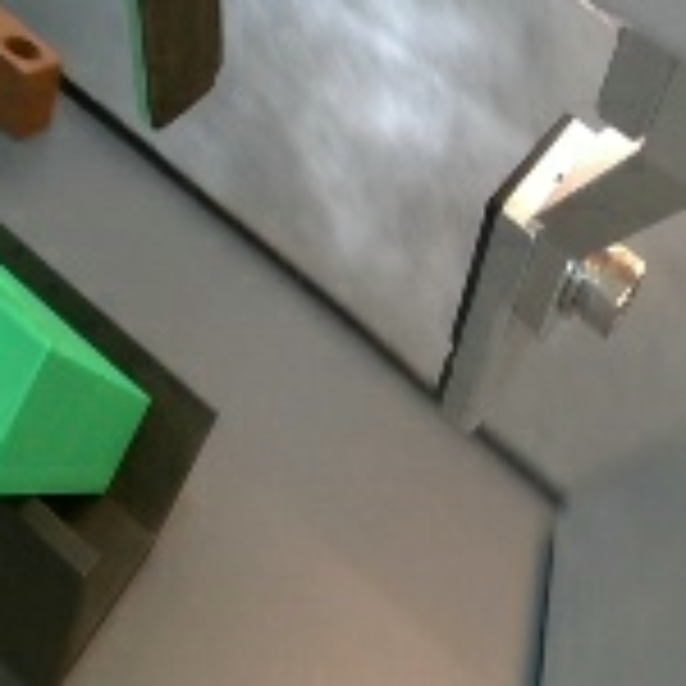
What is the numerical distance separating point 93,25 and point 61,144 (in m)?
0.070

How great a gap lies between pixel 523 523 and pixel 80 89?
0.305 metres

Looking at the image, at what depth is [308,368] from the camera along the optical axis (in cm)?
36.2

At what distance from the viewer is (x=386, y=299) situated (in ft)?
1.314

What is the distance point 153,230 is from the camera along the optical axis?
1.209 feet

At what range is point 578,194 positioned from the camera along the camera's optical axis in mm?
101

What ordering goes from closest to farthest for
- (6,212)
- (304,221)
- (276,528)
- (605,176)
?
1. (605,176)
2. (276,528)
3. (6,212)
4. (304,221)

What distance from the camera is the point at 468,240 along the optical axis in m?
0.410

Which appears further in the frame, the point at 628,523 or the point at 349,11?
the point at 349,11

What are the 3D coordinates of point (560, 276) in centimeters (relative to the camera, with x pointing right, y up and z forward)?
(3.1, 0.7, 10.7)

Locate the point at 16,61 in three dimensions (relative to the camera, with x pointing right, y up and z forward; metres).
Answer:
(-0.164, 0.106, 0.345)

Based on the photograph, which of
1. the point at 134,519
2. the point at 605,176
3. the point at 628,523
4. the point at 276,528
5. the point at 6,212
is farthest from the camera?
the point at 628,523

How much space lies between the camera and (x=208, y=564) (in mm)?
259

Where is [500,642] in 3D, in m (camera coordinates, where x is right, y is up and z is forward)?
(0.066, -0.095, 0.309)

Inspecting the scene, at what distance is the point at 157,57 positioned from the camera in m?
0.148

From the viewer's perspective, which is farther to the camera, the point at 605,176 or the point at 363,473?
the point at 363,473

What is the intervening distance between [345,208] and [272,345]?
0.274 ft

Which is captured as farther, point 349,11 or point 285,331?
point 349,11

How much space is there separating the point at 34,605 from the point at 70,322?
9.0 centimetres

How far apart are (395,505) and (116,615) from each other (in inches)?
5.57

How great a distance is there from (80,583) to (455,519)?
20.8cm

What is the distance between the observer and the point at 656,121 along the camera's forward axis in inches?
3.59

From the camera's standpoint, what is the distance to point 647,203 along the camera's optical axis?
0.096 metres
